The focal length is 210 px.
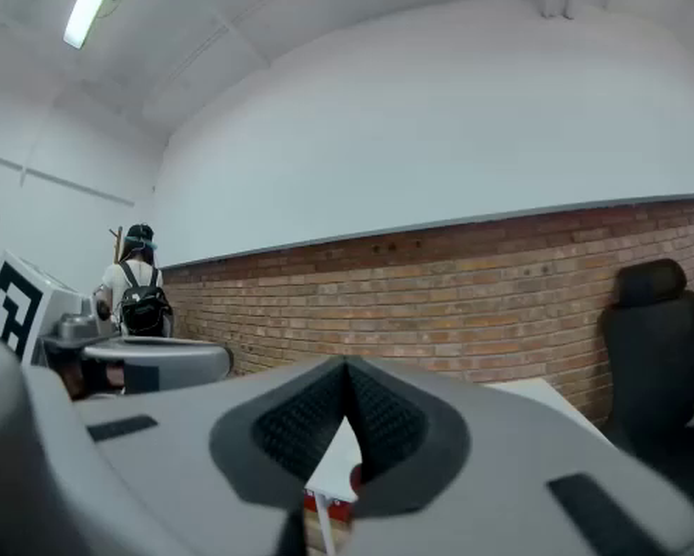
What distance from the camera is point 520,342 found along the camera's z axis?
71.4 centimetres

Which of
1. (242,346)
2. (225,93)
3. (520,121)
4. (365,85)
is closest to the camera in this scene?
(520,121)

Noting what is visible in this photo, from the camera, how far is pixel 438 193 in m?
0.738

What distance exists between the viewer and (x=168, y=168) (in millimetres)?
1865

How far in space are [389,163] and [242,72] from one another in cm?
199.7

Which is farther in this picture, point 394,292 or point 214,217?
point 214,217

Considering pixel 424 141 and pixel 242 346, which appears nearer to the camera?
pixel 424 141

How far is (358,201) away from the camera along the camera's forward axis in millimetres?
867

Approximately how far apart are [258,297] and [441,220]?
1.091 meters

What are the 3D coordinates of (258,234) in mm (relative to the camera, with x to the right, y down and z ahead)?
(-489, -234, 1095)

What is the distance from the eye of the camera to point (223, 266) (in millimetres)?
1425

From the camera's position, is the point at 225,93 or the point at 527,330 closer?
the point at 527,330

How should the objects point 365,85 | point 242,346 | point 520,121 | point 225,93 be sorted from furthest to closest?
point 225,93 > point 242,346 > point 365,85 > point 520,121

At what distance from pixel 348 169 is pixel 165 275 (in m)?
2.251

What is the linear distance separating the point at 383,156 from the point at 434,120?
0.287 m

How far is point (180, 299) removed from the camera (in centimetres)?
168.6

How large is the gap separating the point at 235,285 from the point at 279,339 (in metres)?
0.512

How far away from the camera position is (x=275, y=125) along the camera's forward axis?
1121mm

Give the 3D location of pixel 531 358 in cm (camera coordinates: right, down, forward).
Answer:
(74.6, 34.5, 69.0)

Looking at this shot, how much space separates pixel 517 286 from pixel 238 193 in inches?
62.10

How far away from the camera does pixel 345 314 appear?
1.015 meters

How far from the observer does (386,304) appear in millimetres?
941

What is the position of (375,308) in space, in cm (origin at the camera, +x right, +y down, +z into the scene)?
(12.8, 14.2, 96.1)
